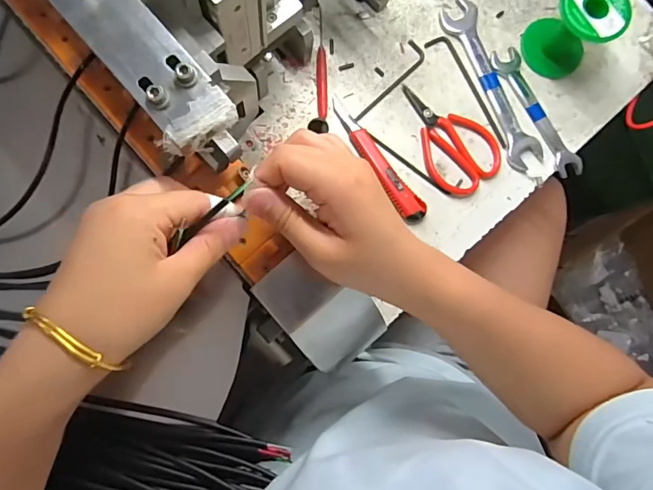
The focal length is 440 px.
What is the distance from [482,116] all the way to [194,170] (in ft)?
1.059

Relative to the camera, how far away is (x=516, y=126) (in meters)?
0.487

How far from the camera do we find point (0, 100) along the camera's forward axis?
32.1 cm

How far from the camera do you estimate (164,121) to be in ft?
0.786

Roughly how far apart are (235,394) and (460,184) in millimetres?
337

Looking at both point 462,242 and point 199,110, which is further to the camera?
point 462,242

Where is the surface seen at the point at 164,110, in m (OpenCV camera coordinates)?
(-0.091, -0.076, 0.240)

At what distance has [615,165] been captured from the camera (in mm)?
1278

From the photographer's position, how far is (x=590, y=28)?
42.7cm

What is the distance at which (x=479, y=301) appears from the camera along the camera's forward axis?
11.15 inches

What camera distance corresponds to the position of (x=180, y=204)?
23.3 cm

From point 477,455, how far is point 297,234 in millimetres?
165

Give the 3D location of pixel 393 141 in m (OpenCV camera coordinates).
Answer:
(0.070, -0.111, 0.472)

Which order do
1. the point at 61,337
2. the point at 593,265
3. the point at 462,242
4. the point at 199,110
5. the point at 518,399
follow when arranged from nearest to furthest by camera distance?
the point at 61,337, the point at 199,110, the point at 518,399, the point at 462,242, the point at 593,265

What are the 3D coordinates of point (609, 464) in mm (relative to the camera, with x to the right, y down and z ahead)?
(158, 122, 262)

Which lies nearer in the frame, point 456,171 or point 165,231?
point 165,231

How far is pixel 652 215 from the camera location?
97.6 centimetres

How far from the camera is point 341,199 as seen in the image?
9.43 inches

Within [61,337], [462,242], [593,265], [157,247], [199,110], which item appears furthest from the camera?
[593,265]

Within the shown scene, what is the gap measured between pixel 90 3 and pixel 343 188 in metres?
0.178

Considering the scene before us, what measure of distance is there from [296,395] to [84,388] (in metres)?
0.246

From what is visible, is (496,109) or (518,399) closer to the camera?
(518,399)

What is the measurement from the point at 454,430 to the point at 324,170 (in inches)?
10.86
